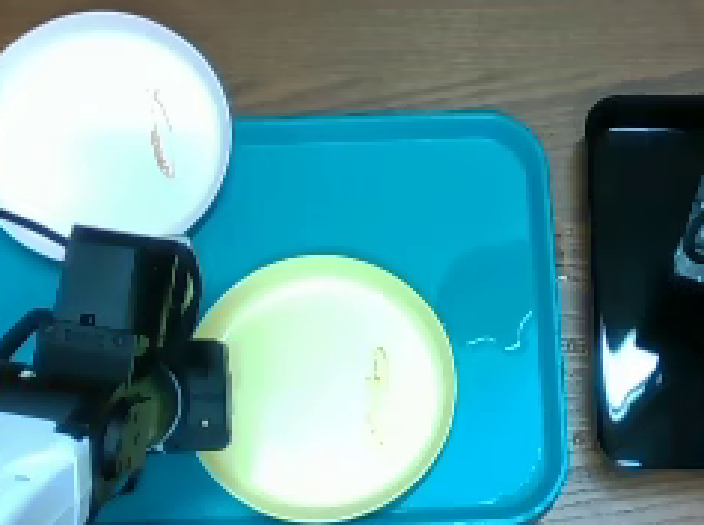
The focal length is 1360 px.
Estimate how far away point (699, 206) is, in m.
0.853
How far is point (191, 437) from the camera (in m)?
0.802
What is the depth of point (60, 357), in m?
0.684
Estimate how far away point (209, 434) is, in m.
0.801
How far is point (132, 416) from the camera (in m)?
0.647
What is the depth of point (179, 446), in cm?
80.3
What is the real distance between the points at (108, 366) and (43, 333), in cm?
3.8
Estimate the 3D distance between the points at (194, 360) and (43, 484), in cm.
23.5
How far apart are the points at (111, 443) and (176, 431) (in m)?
0.172
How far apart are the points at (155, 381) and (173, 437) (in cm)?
6.3
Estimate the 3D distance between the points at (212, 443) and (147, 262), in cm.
14.6
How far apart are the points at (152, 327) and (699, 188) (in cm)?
36.0
